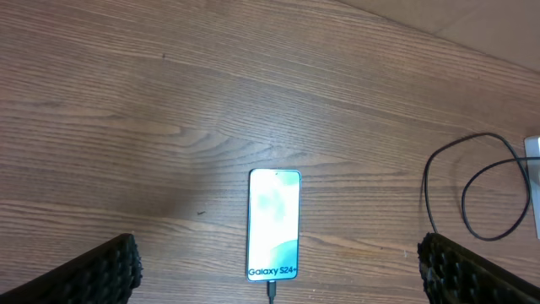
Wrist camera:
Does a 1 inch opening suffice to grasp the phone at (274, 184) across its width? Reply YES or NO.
NO

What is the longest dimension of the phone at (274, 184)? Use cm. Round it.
16

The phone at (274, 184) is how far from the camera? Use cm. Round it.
39

